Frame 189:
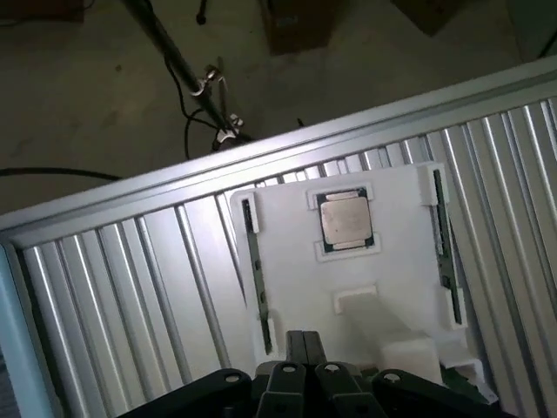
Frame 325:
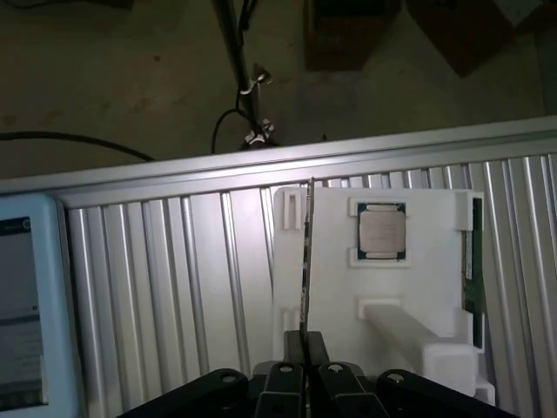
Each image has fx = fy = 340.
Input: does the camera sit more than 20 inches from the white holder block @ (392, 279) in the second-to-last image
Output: No.
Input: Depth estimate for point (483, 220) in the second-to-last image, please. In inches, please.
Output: 12.8 inches.
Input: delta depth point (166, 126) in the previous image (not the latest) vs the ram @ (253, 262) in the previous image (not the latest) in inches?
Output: 35.1 inches.
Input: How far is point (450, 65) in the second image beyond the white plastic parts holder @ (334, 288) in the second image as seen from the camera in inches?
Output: 35.7 inches.
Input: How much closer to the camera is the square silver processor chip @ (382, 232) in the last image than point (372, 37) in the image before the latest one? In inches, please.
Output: 34.6 inches.
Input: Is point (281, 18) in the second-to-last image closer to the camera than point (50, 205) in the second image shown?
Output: No.
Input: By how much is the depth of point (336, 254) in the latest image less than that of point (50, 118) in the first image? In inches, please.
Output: 34.2 inches.
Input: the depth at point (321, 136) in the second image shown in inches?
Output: 47.5 inches.
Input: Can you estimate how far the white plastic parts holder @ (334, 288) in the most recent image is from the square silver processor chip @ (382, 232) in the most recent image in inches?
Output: 2.7 inches.
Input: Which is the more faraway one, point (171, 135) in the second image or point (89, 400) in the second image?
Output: Point (171, 135) in the second image.
